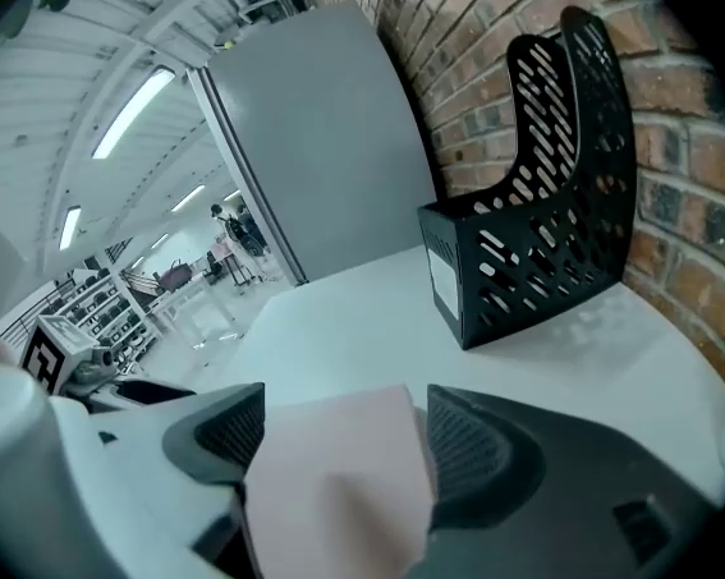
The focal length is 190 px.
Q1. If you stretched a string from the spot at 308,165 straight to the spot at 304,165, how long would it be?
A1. 1.1 cm

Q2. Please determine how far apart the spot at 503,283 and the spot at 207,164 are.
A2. 468.5 cm

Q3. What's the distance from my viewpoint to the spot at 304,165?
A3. 47.2 cm

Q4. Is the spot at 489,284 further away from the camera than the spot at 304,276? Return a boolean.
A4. False

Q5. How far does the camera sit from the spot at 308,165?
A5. 47.4 cm

